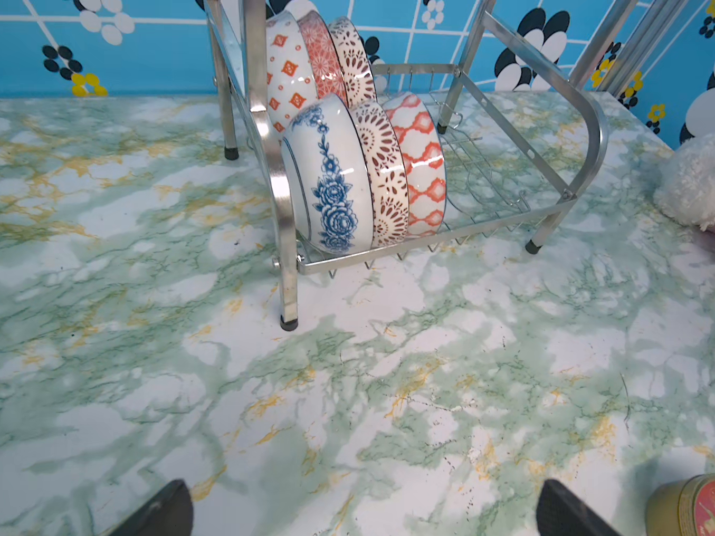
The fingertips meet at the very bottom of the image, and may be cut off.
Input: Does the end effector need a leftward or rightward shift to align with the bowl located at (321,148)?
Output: left
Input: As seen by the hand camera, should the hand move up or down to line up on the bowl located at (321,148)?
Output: up
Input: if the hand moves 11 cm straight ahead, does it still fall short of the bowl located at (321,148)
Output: yes
